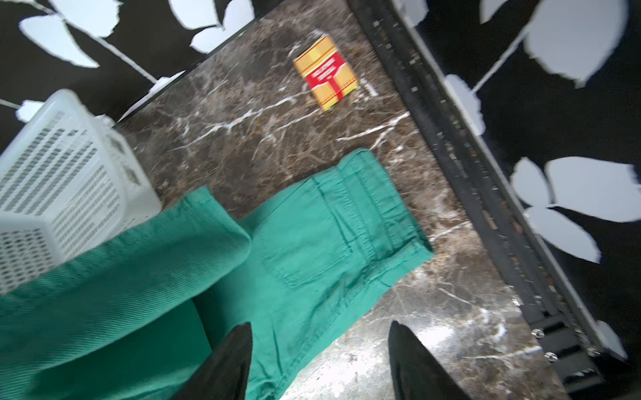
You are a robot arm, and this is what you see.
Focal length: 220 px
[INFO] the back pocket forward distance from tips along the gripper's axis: 9.2 inches
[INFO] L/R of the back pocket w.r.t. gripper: left
